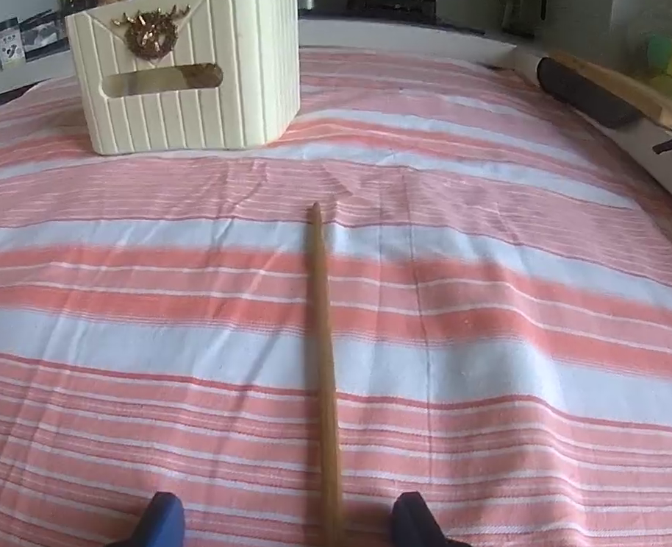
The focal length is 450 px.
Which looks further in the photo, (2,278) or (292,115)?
(292,115)

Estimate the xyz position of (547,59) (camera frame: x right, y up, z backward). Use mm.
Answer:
(313, 334, -567)

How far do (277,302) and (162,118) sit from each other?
20.3cm

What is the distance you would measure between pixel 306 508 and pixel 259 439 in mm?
27

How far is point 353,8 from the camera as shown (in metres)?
0.852

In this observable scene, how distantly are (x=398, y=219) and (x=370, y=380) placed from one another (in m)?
0.111

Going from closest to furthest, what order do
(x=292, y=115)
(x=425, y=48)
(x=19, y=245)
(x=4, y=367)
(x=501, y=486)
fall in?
1. (x=501, y=486)
2. (x=4, y=367)
3. (x=19, y=245)
4. (x=292, y=115)
5. (x=425, y=48)

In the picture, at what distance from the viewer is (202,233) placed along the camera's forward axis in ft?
0.732

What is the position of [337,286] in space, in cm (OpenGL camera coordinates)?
(0.0, -0.5, -19.2)

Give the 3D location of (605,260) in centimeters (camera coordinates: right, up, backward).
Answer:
(15.6, 1.6, -23.0)

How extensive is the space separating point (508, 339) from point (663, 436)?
0.078 m

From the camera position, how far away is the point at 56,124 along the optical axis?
412mm

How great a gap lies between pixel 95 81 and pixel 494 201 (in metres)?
0.290

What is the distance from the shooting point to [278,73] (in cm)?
30.7

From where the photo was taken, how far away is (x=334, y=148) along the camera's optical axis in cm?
31.5

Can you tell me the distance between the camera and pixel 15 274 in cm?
19.6

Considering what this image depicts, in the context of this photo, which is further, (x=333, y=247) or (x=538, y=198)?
(x=538, y=198)

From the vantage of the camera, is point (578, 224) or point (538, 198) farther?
point (538, 198)

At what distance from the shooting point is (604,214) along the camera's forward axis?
0.278 meters

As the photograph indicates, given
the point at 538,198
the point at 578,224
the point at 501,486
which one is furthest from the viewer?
the point at 538,198

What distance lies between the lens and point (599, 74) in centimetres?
45.3

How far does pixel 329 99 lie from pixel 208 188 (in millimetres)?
203

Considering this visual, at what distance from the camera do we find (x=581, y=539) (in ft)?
0.336
